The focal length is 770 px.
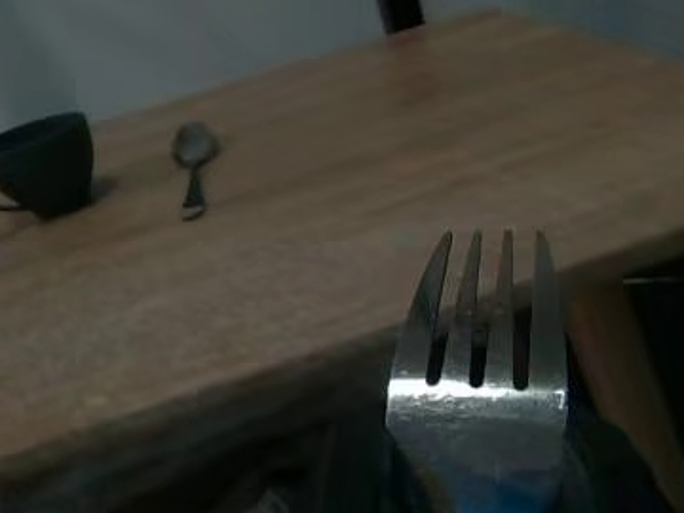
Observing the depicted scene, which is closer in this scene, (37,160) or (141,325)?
(141,325)

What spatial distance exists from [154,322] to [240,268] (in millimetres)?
58

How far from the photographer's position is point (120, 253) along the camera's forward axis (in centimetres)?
50.9

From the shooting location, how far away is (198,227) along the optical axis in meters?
0.517

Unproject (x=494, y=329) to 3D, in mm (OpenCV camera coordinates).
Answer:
(21, 10, 105)

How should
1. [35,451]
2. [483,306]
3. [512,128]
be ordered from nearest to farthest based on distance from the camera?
[483,306] → [35,451] → [512,128]

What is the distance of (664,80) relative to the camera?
1.714 ft

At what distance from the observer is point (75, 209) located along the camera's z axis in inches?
24.61

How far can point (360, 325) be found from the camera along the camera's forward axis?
0.339 metres

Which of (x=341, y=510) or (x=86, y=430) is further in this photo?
(x=86, y=430)

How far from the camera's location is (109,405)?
0.335 meters

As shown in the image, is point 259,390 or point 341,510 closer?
point 341,510

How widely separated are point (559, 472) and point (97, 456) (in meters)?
0.284

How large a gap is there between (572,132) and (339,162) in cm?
16.5

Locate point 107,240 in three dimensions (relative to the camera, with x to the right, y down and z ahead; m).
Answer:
(-0.161, -0.010, 0.539)

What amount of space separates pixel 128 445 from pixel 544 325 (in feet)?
0.875

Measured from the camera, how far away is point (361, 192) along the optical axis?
485mm

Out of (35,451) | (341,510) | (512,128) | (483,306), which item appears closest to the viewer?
(341,510)

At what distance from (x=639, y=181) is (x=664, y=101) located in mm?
122

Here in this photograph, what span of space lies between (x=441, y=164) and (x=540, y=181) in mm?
80

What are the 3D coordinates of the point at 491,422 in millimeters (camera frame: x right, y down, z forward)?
(18, 20, 91)

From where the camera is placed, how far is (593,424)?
0.089 m

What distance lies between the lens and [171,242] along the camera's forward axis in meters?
0.503
